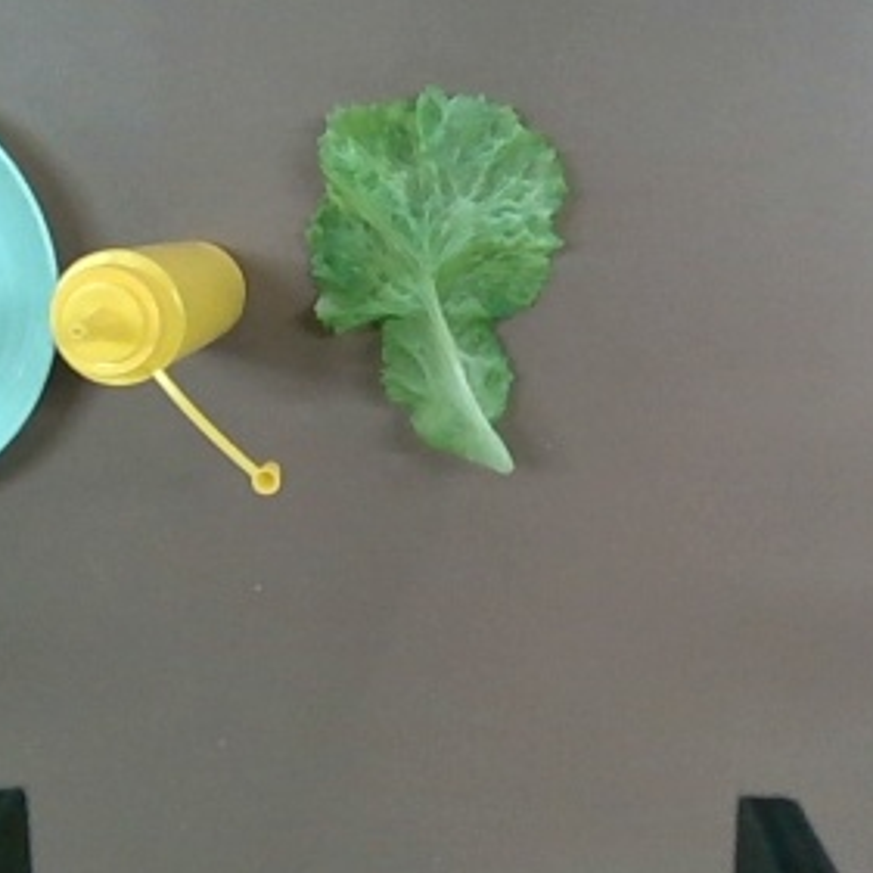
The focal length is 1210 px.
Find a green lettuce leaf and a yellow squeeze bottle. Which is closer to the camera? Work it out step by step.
Green lettuce leaf: at (436, 240), depth ~ 53.2 cm
Yellow squeeze bottle: at (132, 306), depth ~ 40.7 cm
Depths: 40.7 < 53.2
Closer: yellow squeeze bottle
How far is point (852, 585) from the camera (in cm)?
57.5
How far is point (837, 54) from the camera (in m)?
0.535
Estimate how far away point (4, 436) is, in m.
0.542
